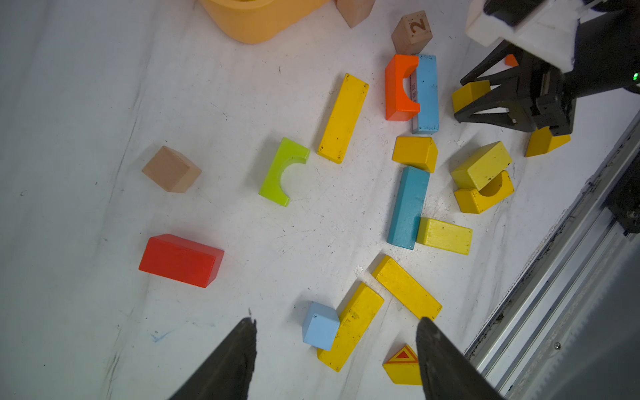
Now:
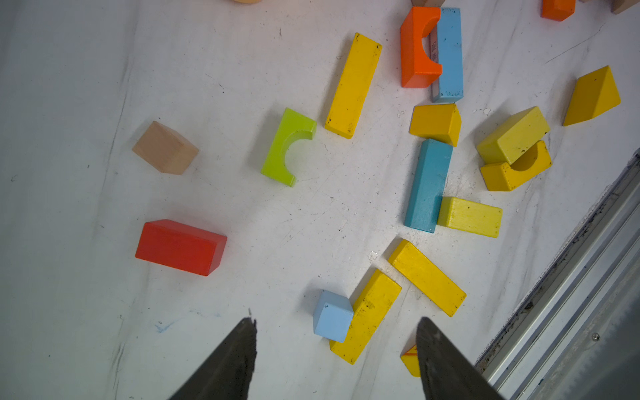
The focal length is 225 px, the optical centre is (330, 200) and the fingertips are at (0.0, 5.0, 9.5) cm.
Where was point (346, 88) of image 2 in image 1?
[337, 120]
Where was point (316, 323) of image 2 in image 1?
[305, 332]
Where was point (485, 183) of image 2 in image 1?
[459, 205]
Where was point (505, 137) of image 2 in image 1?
[474, 167]
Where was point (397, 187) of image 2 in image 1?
[381, 208]
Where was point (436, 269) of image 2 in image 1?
[415, 283]
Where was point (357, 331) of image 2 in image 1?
[342, 340]
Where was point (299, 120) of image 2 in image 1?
[295, 148]
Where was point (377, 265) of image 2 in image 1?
[362, 278]
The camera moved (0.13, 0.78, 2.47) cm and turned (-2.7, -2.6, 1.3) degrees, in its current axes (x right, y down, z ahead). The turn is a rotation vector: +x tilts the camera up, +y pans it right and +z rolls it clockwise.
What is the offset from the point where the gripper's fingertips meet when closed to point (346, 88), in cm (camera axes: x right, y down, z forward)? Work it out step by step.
In image 1: (337, 120)
Lens distortion: small
Without the rotation = (337, 120) rotated by (2.7, 2.6, -1.3) degrees = (345, 107)
Parallax in y = 107 - 88 = 19 px
Pixels from centre = 107 - 200 = -93 px
Depth = (focal length * move down - pixels from centre * move ahead) / parallax = (225 * 0.78 - (-93) * 2.47) / 19 = (175.5 - (-229.71)) / 19 = 405.21 / 19 = 21.3 cm
Right of the camera ~ 1.5 cm
Down from the camera ~ -10.0 cm
From the fingertips = (right, down, depth) - fingertips = (1.5, -10.0, 21.3) - (0.0, 5.0, 9.5) = (1.5, -15.0, 11.8) cm
Would closing now pinch that exact spot? no
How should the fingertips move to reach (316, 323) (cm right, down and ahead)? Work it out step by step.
In image 1: (305, 332)
Lens distortion: small
Without the rotation = (305, 332) rotated by (2.7, 2.6, -1.3) degrees = (319, 318)
Parallax in y = 318 - 323 = -5 px, too small to triangulate
Depth by eye ~ 21.1 cm
Right of the camera ~ -1.3 cm
Down from the camera ~ 10.8 cm
From the fingertips = (right, down, depth) - fingertips = (-1.3, 10.8, 21.1) - (0.0, 5.0, 9.5) = (-1.3, 5.8, 11.6) cm
Would closing now pinch that exact spot? no
